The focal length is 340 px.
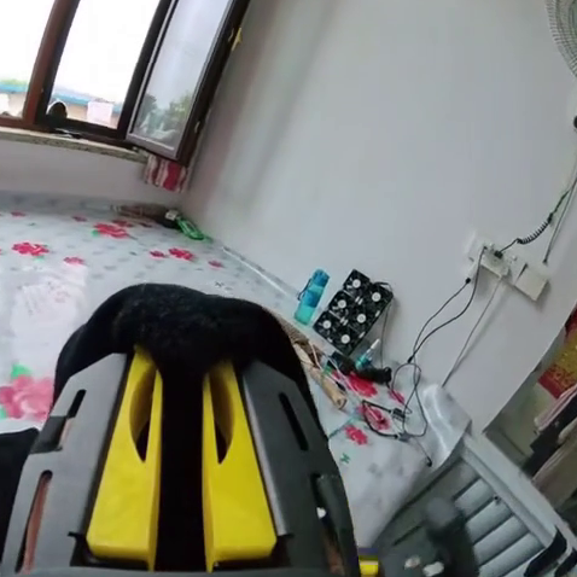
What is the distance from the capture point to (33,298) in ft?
2.35

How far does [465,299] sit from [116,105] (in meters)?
2.02

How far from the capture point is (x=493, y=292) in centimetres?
114.7

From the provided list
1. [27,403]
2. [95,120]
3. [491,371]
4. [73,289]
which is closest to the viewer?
[27,403]

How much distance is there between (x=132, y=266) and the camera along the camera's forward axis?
3.852 ft

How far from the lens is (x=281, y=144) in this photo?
160.2 centimetres

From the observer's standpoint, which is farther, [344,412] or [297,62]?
[297,62]

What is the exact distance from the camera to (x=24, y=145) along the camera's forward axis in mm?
1186

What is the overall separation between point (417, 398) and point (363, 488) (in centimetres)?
61.1

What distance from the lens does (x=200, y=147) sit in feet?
6.14

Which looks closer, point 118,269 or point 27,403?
point 27,403

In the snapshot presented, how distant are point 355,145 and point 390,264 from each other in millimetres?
519

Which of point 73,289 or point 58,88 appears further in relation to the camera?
point 58,88

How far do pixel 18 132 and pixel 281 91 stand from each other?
1270 mm

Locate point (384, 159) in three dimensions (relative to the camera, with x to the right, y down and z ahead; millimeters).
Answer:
(406, -520, 1354)

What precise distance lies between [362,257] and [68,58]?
1799 mm

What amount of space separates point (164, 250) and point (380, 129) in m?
1.07

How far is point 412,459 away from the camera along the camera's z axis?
35.00 inches

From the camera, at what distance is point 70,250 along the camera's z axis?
1064 mm

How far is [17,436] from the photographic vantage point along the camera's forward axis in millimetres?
368

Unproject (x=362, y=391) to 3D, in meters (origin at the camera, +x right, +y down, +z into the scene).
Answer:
(0.257, 0.330, 1.099)

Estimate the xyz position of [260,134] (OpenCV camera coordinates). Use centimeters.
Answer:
(-11.0, -78.3, 166.3)

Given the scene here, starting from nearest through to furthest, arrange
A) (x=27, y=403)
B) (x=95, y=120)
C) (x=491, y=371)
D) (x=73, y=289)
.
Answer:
(x=27, y=403), (x=73, y=289), (x=491, y=371), (x=95, y=120)
